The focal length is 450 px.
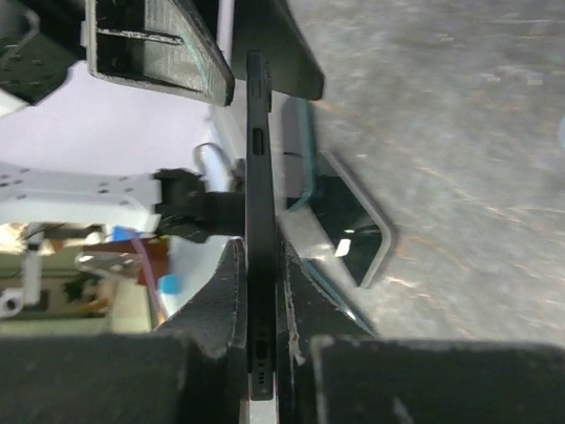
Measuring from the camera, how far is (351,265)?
1.438 ft

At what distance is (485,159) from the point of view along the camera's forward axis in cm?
31.8

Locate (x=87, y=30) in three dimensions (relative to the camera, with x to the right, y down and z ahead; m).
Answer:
(-0.095, -0.088, 0.213)

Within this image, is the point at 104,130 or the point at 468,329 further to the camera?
the point at 104,130

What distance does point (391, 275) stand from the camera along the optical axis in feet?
1.301

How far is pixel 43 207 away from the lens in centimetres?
49.4

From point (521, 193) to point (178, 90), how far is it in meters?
0.223

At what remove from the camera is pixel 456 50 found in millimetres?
345

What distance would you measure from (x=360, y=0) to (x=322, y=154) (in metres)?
0.163

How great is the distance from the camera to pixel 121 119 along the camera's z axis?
82.9 cm

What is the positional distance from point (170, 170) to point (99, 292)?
622.1 cm

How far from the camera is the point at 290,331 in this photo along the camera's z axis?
0.258ft

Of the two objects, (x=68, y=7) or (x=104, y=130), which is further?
(x=104, y=130)

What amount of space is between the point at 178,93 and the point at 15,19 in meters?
0.177

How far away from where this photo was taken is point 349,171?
46.1 centimetres

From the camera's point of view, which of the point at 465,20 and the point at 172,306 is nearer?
the point at 465,20

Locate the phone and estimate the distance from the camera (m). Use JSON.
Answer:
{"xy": [257, 166], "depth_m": 0.136}

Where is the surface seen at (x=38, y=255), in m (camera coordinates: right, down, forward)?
(-0.495, 0.088, 0.901)
